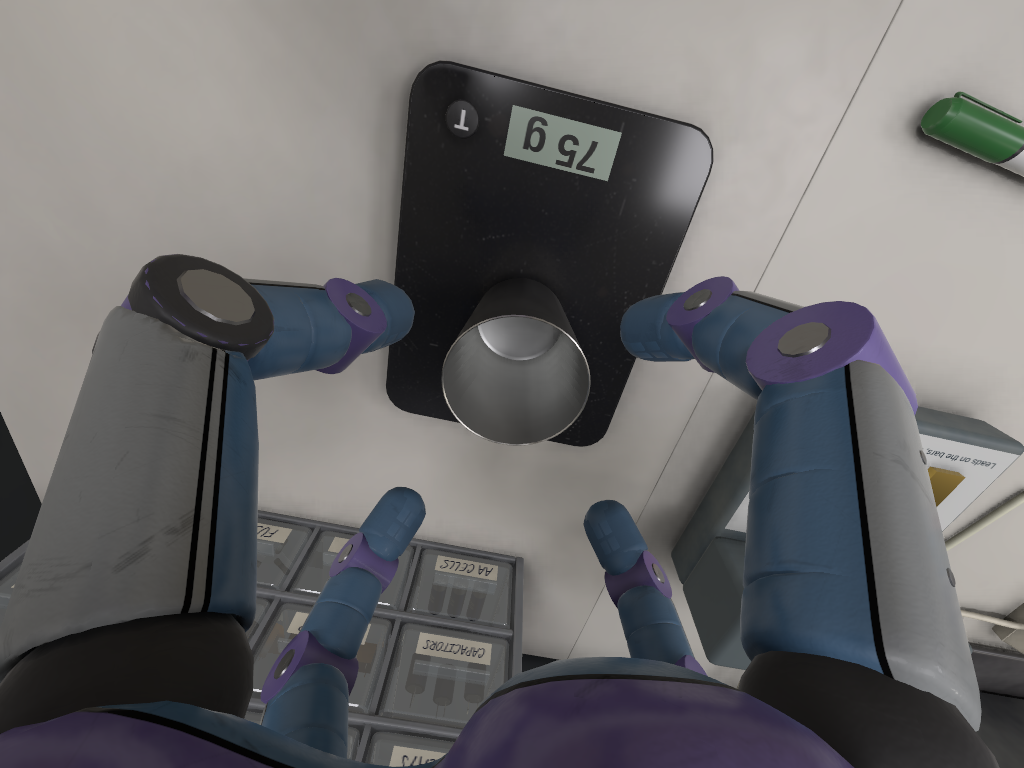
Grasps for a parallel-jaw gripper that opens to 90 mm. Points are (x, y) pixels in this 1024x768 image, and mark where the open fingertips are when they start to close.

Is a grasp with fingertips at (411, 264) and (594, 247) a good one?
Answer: No

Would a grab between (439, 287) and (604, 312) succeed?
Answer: No

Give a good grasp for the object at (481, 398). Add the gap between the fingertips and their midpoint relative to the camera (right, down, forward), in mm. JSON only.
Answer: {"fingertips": [[434, 352], [600, 363]], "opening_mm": 90, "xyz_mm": [3, -14, 227]}

